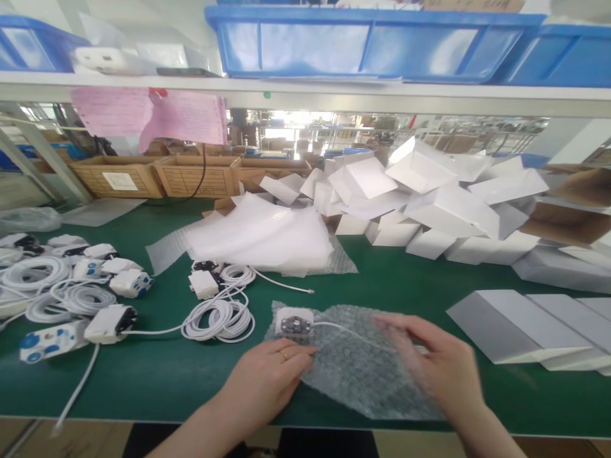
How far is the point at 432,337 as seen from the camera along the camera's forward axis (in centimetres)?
24.1

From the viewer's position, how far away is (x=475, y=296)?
37.9 centimetres

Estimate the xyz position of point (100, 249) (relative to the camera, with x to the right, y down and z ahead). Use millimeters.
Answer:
(-477, 64, 412)

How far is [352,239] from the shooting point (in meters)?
0.660

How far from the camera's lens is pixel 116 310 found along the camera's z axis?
30.1cm

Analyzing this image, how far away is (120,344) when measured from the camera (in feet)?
0.985

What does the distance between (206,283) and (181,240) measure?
0.571 ft

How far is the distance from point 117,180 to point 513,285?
135.3 centimetres

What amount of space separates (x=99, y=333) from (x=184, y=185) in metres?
0.756

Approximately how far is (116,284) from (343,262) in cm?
49.6

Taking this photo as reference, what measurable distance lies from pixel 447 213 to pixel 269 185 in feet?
1.601

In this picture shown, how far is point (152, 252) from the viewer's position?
1.586 feet

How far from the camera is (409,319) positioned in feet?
0.893

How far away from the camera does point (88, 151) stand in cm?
103.9

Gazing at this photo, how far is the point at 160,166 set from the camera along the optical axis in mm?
761

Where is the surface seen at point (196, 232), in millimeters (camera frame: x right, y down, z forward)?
(-278, 13, 483)

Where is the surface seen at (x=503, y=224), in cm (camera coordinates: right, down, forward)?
(47.7, -1.5, 56.1)
